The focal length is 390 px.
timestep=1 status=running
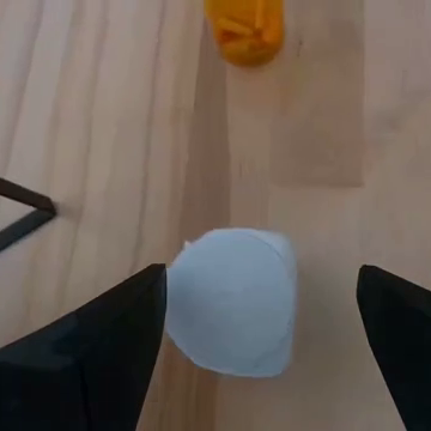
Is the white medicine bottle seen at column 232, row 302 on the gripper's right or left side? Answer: left
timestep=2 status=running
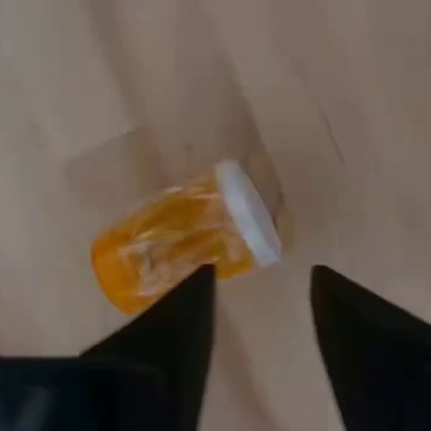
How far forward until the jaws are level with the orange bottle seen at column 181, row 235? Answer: 4.6 cm
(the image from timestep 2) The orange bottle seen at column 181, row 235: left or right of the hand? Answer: left
